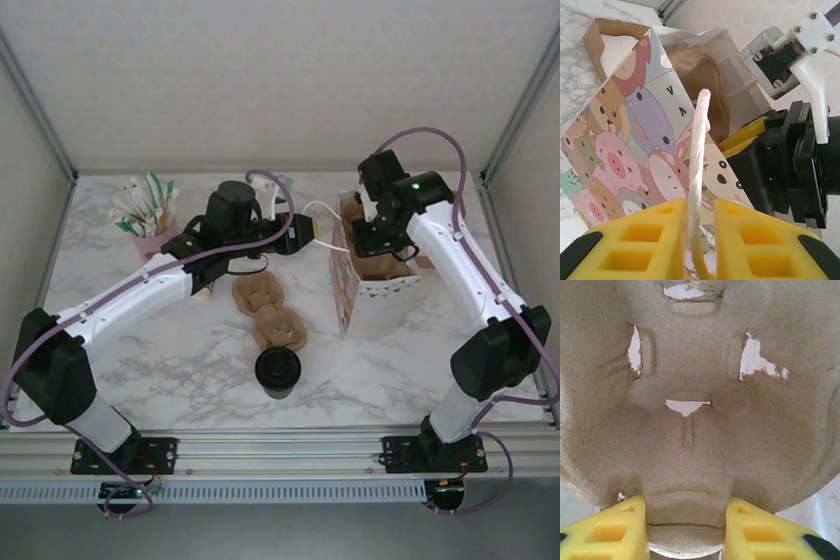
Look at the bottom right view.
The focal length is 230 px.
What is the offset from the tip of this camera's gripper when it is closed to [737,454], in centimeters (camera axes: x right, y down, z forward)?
(2.1, -2.2, 0.4)

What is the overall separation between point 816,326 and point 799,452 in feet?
0.14

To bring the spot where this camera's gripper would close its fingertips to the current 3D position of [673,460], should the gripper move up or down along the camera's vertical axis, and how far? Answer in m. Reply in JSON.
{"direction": "up", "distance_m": 0.021}

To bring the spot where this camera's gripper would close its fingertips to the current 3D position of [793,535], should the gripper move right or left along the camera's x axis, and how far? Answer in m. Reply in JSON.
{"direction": "right", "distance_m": 0.031}

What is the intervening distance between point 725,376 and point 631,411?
0.156 ft

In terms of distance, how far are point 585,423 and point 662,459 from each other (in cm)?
3.2

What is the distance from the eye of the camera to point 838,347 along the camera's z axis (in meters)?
0.07

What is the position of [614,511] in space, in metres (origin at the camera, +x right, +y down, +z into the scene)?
(-0.029, 0.031, 0.075)

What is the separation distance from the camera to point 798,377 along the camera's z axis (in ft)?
0.26

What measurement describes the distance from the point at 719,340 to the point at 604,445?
0.07m

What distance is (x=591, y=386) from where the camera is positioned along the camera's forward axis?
0.255 feet

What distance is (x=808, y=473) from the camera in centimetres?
8.3

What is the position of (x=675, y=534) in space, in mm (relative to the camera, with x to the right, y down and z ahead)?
(-9, 40, 80)

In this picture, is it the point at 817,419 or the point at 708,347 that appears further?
the point at 708,347

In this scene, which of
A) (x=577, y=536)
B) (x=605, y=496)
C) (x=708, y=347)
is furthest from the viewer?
(x=708, y=347)

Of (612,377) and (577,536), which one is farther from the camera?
(612,377)

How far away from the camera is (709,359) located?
107 mm

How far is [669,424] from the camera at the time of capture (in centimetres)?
10.6

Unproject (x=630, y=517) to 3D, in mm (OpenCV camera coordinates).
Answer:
(-22, 31, 71)

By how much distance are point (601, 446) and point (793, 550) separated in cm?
7.1

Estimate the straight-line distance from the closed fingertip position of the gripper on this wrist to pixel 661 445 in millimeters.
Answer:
28

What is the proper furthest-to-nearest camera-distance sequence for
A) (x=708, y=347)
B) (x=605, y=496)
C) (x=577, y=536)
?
(x=708, y=347)
(x=605, y=496)
(x=577, y=536)

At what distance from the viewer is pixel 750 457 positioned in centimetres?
9.5

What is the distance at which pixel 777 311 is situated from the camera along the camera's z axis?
0.08m

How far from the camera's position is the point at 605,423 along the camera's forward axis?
8.9 cm

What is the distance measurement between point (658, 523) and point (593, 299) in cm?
7.8
